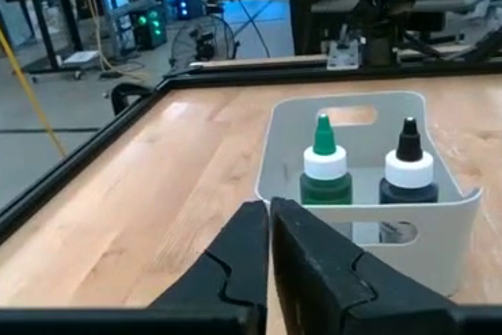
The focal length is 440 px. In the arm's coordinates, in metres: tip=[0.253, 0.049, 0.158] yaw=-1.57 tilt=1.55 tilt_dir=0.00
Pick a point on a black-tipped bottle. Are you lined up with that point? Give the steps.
Black-tipped bottle: pixel (407, 187)
Spot straight below the gripper: below the image
Gap right in the image ≈ 0.091 m
Gap up in the image ≈ 0.138 m
Image right, in the arm's axes = (cos(yaw), sin(yaw)) = (cos(-1.57), sin(-1.57)) = (0.001, -1.000)
Image up, in the arm's axes = (-sin(yaw), cos(yaw)) = (1.000, 0.001)
Move = gap right × image right + gap up × image up = 0.091 × (0.001, -1.000) + 0.138 × (1.000, 0.001) = (0.138, -0.091) m
Target = tip + move = (0.253, 0.049) + (0.138, -0.091) = (0.391, -0.042) m
Length of the move = √(0.138² + (-0.091)²) = 0.165 m
Lined up (within 0.02 m)? 0.165 ≥ 0.02, so no
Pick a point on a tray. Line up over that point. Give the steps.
Tray: pixel (426, 258)
Spot straight below the gripper: below the image
Gap right in the image ≈ 0.101 m
Gap up in the image ≈ 0.130 m
Image right, in the arm's axes = (cos(yaw), sin(yaw)) = (cos(-1.57), sin(-1.57)) = (0.001, -1.000)
Image up, in the arm's axes = (-sin(yaw), cos(yaw)) = (1.000, 0.001)
Move = gap right × image right + gap up × image up = 0.101 × (0.001, -1.000) + 0.130 × (1.000, 0.001) = (0.130, -0.101) m
Target = tip + move = (0.253, 0.049) + (0.130, -0.101) = (0.383, -0.052) m
Length of the move = √(0.130² + (-0.101)²) = 0.165 m
Lined up before moving (within 0.02 m)? 0.165 ≥ 0.02, so no
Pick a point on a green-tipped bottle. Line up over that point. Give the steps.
Green-tipped bottle: pixel (326, 181)
Spot straight below the gripper: below the image
Gap right in the image ≈ 0.047 m
Gap up in the image ≈ 0.159 m
Image right, in the arm's axes = (cos(yaw), sin(yaw)) = (cos(-1.57), sin(-1.57)) = (0.001, -1.000)
Image up, in the arm's axes = (-sin(yaw), cos(yaw)) = (1.000, 0.001)
Move = gap right × image right + gap up × image up = 0.047 × (0.001, -1.000) + 0.159 × (1.000, 0.001) = (0.159, -0.047) m
Target = tip + move = (0.253, 0.049) + (0.159, -0.047) = (0.412, 0.002) m
Length of the move = √(0.159² + (-0.047)²) = 0.166 m
Lined up before moving (within 0.02 m)? 0.166 ≥ 0.02, so no
